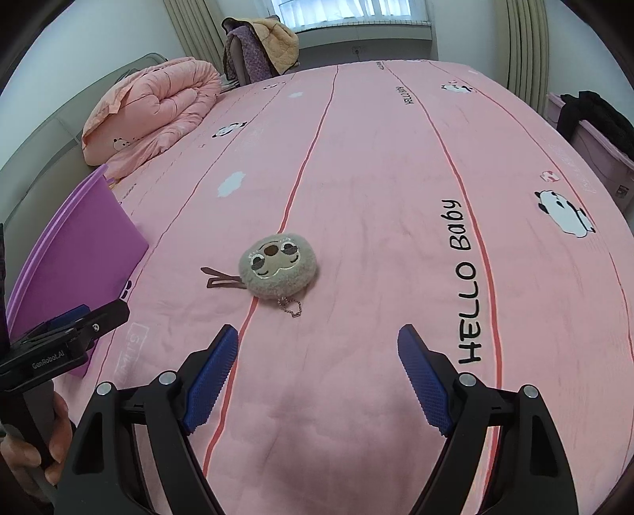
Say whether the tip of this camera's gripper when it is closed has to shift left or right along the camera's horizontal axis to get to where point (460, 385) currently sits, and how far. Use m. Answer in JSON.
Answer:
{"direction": "right", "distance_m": 0.047}

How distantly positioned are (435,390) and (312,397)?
0.139m

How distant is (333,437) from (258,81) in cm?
179.0

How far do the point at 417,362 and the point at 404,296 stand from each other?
0.133 m

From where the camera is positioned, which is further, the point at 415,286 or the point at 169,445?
the point at 415,286

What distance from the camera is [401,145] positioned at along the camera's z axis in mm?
367

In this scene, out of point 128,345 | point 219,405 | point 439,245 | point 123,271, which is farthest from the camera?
point 123,271

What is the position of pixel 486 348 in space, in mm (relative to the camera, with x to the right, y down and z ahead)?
(148, 69, 170)

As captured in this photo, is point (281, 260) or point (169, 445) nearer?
point (169, 445)

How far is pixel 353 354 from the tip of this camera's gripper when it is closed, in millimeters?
84

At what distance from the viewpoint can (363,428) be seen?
0.161m

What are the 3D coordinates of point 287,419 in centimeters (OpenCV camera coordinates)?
(-2.7, 12.7, 17.9)

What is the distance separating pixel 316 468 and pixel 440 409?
14.7 cm

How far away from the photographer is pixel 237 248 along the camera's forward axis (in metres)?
0.308

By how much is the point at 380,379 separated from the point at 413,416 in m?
0.043

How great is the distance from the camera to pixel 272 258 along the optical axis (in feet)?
0.748

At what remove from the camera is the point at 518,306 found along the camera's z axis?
0.580 ft

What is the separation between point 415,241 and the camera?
24.8 centimetres

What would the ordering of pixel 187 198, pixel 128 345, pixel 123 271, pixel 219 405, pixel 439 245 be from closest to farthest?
1. pixel 219 405
2. pixel 439 245
3. pixel 128 345
4. pixel 123 271
5. pixel 187 198

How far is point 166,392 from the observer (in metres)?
0.062

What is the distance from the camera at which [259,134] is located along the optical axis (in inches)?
21.48

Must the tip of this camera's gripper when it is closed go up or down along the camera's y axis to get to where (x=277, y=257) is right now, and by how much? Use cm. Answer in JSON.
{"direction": "up", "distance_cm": 4.9}

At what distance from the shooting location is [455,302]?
20.1 cm

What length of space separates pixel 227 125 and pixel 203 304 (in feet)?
2.375

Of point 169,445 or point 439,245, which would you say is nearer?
point 169,445

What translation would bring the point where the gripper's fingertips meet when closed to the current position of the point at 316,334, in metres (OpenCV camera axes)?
(-0.003, 0.022, 0.088)

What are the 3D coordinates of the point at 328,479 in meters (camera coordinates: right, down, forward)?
(0.008, 0.166, 0.140)
